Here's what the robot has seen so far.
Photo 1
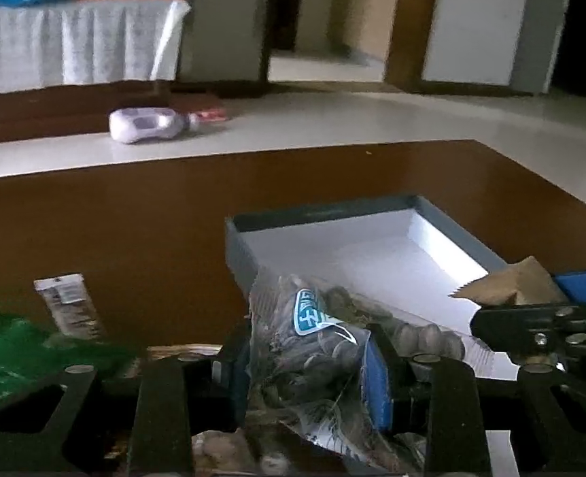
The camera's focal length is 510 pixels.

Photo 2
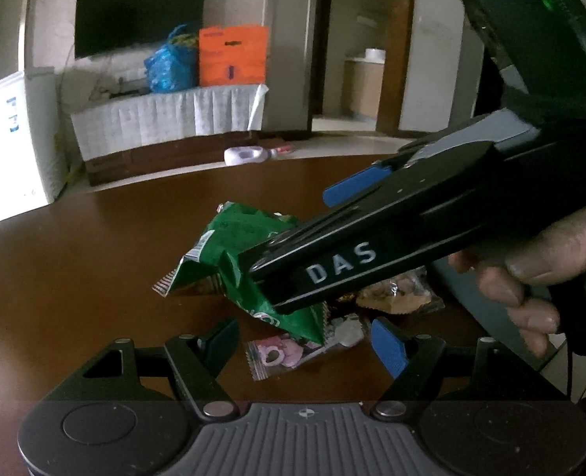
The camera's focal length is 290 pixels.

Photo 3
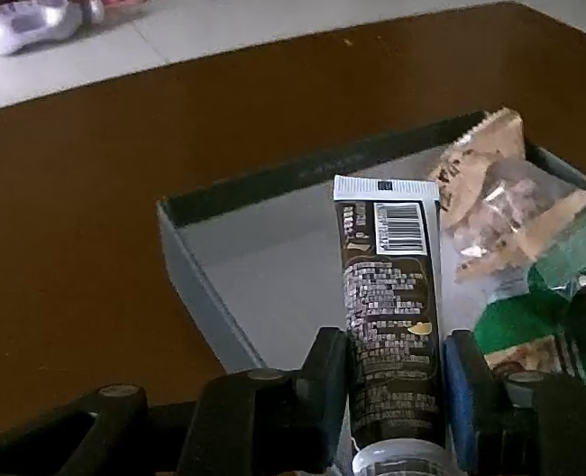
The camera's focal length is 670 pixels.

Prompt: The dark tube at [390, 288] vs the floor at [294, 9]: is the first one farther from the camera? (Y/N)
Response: N

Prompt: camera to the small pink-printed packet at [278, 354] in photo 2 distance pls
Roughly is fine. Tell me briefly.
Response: Maybe 19 cm.

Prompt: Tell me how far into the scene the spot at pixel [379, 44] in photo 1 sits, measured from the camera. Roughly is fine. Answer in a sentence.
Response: I'd estimate 300 cm.

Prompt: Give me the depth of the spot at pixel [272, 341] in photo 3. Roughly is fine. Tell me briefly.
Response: Approximately 23 cm.

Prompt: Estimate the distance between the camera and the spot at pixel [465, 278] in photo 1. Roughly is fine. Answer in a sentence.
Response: It's roughly 36 cm from the lens.

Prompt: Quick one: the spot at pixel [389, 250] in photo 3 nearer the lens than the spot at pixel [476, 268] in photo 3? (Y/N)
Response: Y

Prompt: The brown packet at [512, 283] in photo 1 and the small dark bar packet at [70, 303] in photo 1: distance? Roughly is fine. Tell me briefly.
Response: roughly 25 cm

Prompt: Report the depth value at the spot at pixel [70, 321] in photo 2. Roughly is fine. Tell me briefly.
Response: 19 cm, roughly.

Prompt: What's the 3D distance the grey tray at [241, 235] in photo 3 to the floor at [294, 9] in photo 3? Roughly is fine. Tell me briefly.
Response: roughly 157 cm

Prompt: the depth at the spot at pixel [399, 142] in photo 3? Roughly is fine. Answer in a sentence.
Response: Its depth is about 28 cm.

